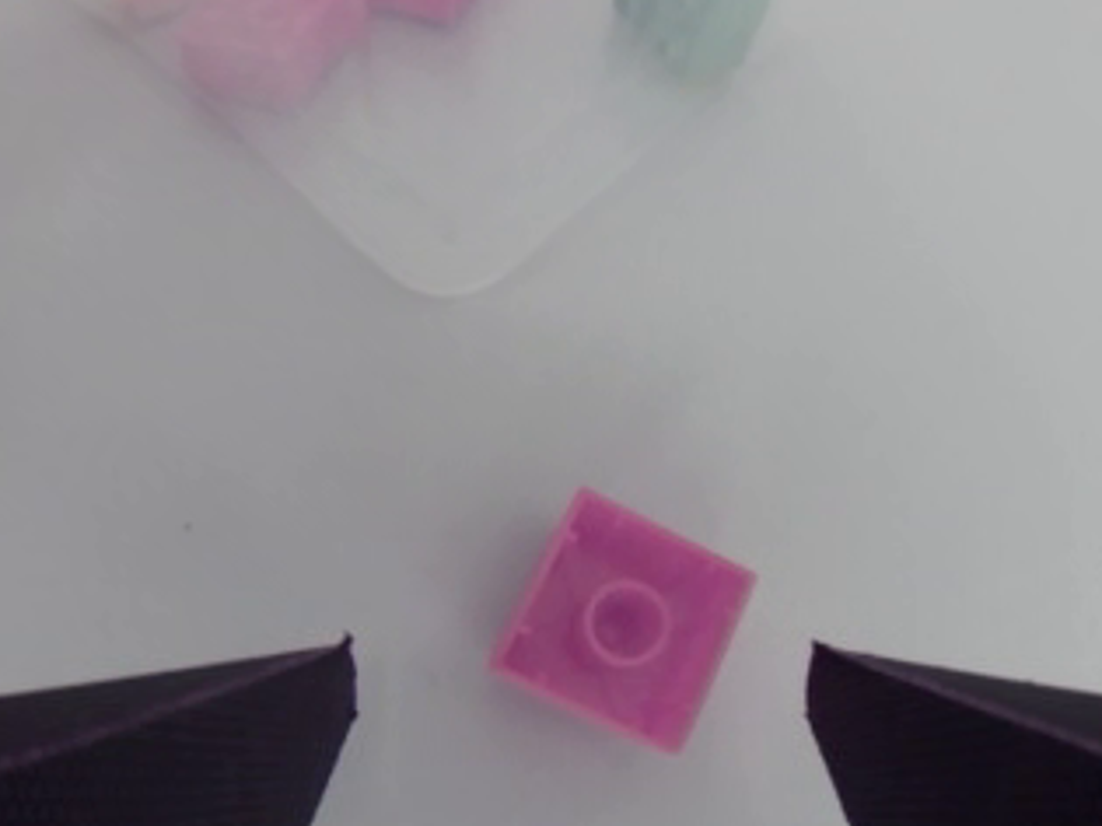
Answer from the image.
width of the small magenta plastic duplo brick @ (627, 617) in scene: 30 mm.
